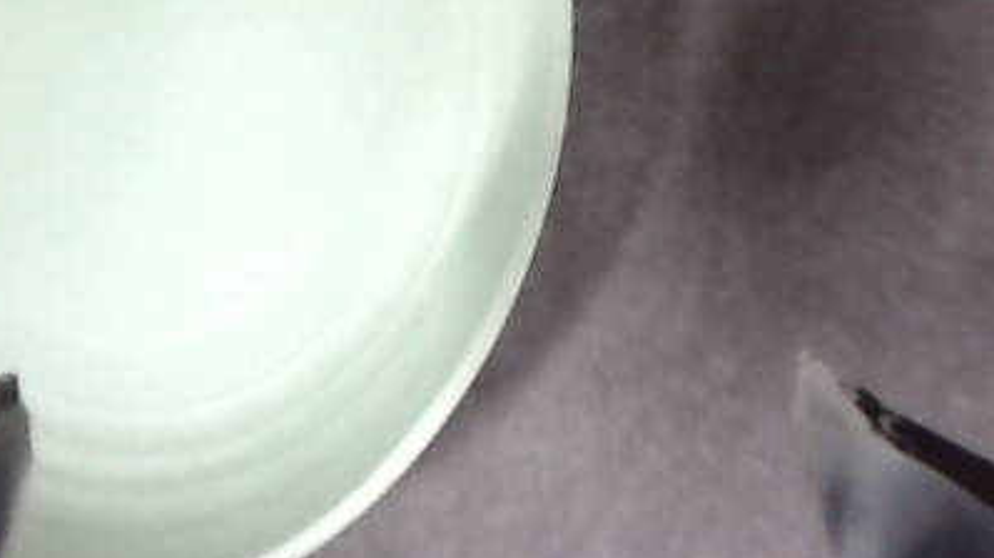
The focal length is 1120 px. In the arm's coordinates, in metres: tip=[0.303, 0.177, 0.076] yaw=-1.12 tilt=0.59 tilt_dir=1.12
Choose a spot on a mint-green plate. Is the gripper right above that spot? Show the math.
Mint-green plate: at (123, 6)
Where the gripper would land: (559, 369)
Error right in the picture ≈ -0.089 m
Error up in the picture ≈ 0.069 m
Picture right, in the arm's axes = (cos(yaw), sin(yaw)) = (cos(-1.12), sin(-1.12)) = (0.436, -0.900)
Picture up, in the arm's axes = (-sin(yaw), cos(yaw)) = (0.900, 0.436)
Move = error right × picture right + error up × picture up = -0.089 × (0.436, -0.900) + 0.069 × (0.900, 0.436) = (0.023, 0.110) m
New position = tip + move = (0.303, 0.177) + (0.023, 0.110) = (0.326, 0.287) m
Length of the move = √(0.023² + 0.110²) = 0.112 m
Lined up (within 0.02 m)? 0.112 ≥ 0.02, so no
